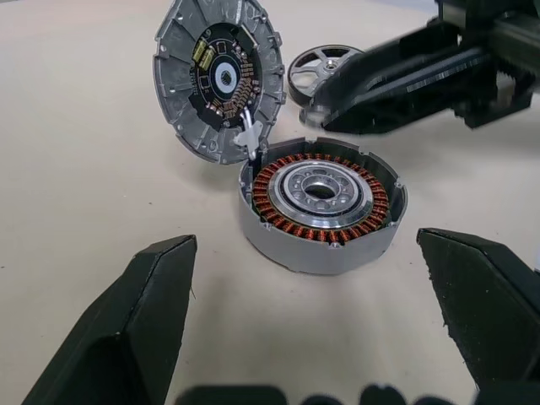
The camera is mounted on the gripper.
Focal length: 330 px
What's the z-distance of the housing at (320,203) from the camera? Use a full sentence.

From the viewpoint of this photo, the housing at (320,203) is 6.6 inches away.

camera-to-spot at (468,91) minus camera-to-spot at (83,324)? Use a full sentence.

The distance from the camera to the spot at (468,91) minus the distance to the spot at (83,324) comes out to 3.2 inches.

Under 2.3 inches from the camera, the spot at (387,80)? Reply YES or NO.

NO

